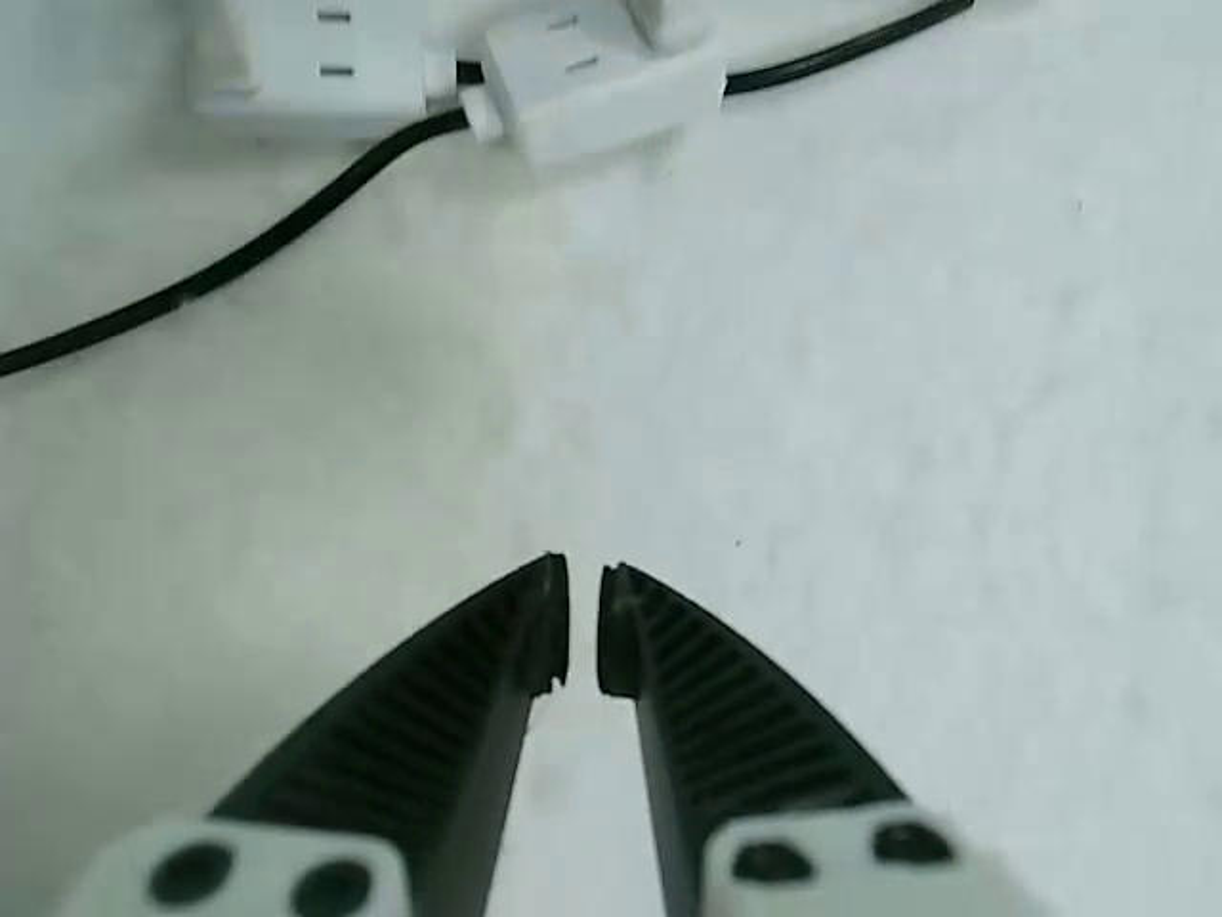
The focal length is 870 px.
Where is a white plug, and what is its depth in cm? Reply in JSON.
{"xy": [587, 77], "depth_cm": 19.3}
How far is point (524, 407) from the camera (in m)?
0.206
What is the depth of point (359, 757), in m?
0.091
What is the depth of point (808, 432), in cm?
20.8
